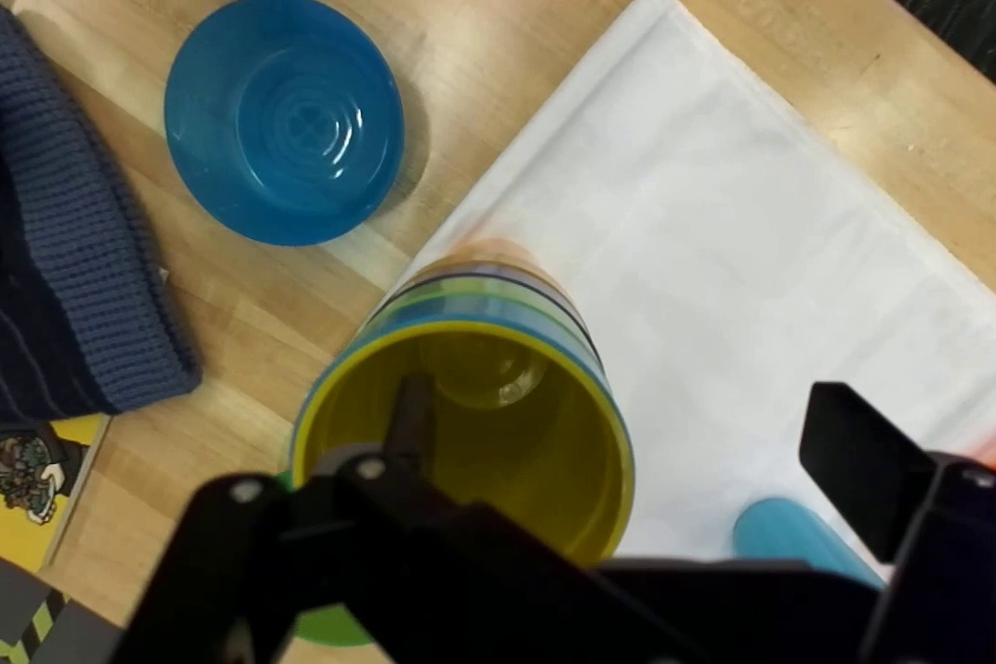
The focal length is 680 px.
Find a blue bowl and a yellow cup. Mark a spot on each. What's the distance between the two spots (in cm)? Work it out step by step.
Blue bowl: pixel (283, 120), depth ~ 38.1 cm
Yellow cup: pixel (509, 470), depth ~ 26.0 cm
Offset in the image plane ~ 21.3 cm
Depth offset = 38.1 - 26.0 = 12.1 cm
Distance = sqrt(offset in the image plane**2 + depth offset**2) = sqrt(21.3**2 + 12.1**2) = 24.5 cm
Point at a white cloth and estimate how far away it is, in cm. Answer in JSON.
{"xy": [720, 240], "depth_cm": 38.7}
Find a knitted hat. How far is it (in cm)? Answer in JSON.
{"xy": [93, 230], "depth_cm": 37.0}
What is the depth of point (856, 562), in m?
0.355
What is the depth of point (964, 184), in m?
0.376
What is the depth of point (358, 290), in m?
0.409
